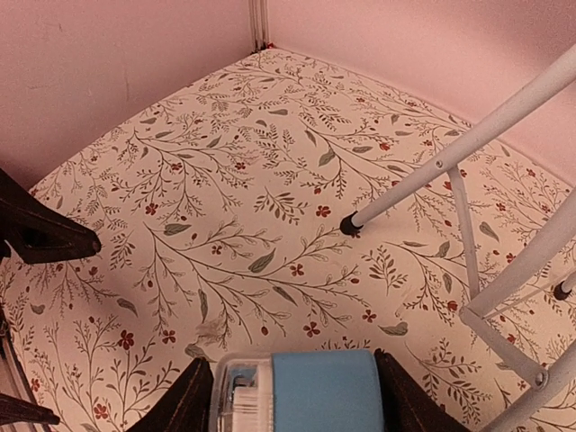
> For this image, is the surface at (322, 148) less than 60 cm away from the camera?
Yes
> The surface at (508, 384) and the surface at (175, 64): how much farther off is the second one?
About 37.0 cm
> What depth does the camera see the surface at (222, 102) at?
About 49.9 cm
> What's the depth to the surface at (285, 169)?
About 38.9 cm
> Compute the depth of the surface at (253, 156) in camera coordinates.
About 40.6 cm
> The surface at (260, 354) — depth?
About 24.7 cm
> What's the as-the-crow-flies distance from the surface at (253, 156) to the surface at (322, 148)?
About 9.5 cm
